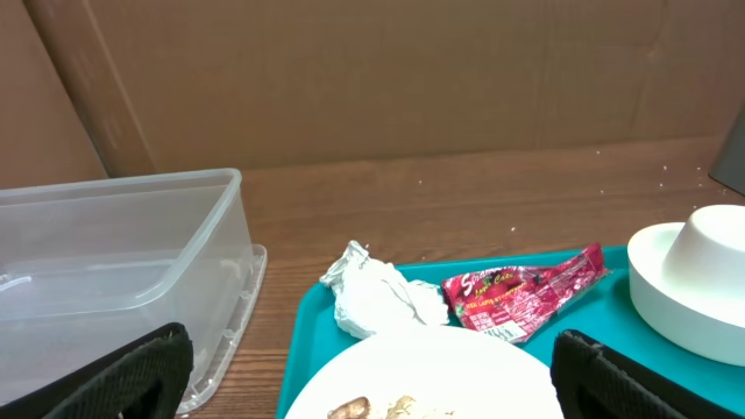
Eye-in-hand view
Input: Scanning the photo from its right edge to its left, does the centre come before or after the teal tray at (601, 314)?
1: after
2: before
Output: 1
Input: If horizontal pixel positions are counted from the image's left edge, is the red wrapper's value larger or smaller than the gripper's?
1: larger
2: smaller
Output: 1
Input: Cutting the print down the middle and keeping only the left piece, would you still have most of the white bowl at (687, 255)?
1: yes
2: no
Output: 2
